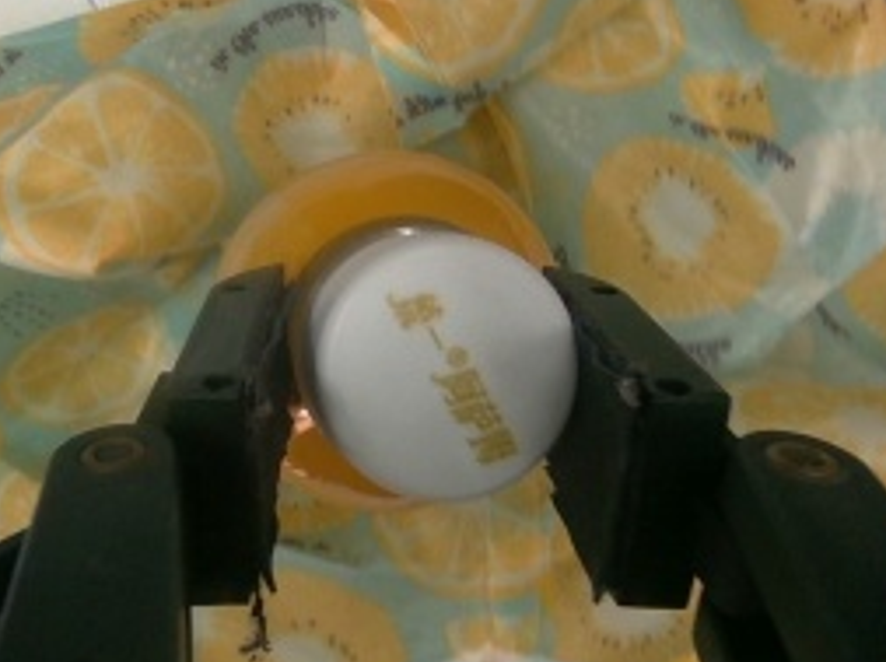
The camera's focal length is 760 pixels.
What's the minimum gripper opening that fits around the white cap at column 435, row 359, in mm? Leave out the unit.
33
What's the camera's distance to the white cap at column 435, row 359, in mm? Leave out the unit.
90
